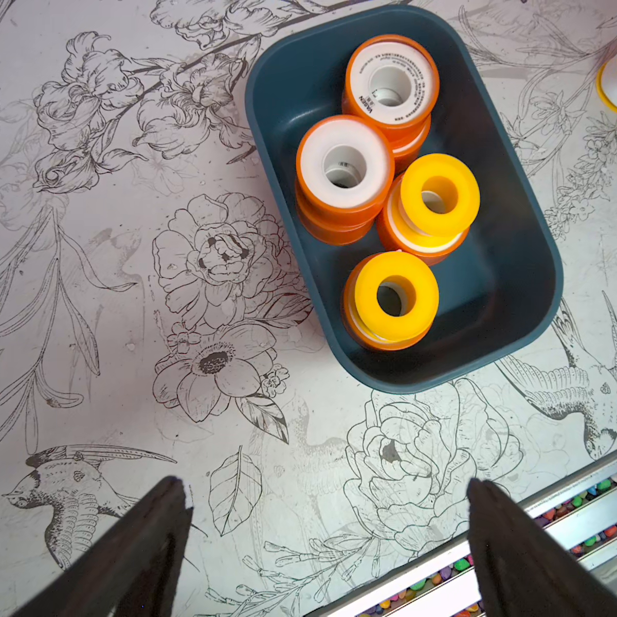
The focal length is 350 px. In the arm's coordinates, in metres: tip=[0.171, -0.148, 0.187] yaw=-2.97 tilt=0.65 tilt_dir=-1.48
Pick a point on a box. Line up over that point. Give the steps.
Box: pixel (510, 277)
Spot straight below the gripper: (315, 414)
Gap right in the image ≈ 0.150 m
Gap up in the image ≈ 0.099 m
Image right, in the arm's axes = (cos(yaw), sin(yaw)) = (cos(-2.97), sin(-2.97)) = (-0.985, -0.171)
Image up, in the arm's axes = (-sin(yaw), cos(yaw)) = (0.171, -0.985)
Move = gap right × image right + gap up × image up = 0.150 × (-0.985, -0.171) + 0.099 × (0.171, -0.985) = (-0.131, -0.123) m
Goal = tip + move = (0.171, -0.148) + (-0.131, -0.123) = (0.040, -0.271) m
Distance to move = √((-0.131)² + (-0.123)²) = 0.180 m
Lined up already (within 0.02 m)? 0.180 ≥ 0.02, so no
